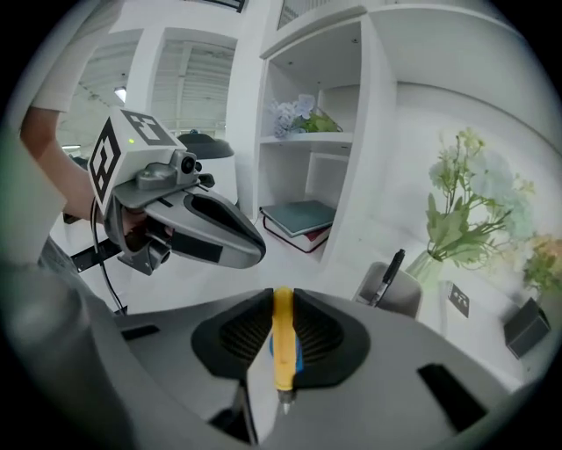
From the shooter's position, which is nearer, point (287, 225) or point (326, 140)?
point (326, 140)

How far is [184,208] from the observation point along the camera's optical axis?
0.10 m

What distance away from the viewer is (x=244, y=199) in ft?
3.28

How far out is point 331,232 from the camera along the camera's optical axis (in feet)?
0.76

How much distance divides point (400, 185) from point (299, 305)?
1.322ft

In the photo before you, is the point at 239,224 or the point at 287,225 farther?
the point at 287,225

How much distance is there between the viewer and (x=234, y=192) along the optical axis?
795mm

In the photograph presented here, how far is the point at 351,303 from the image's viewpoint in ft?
0.24

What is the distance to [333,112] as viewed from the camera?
1.172ft

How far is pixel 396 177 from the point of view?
29.2cm

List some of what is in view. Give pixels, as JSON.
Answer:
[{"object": "yellow pen", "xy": [284, 344]}]

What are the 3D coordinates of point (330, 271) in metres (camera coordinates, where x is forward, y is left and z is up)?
(0.273, -0.102, -0.102)

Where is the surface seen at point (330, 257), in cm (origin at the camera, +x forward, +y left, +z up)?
(24.9, -9.2, -6.5)

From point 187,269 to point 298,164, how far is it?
0.46 metres

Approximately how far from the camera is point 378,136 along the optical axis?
0.610 ft

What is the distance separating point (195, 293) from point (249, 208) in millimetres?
818

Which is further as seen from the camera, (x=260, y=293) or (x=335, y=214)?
(x=335, y=214)

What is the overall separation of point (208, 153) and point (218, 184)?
170 mm
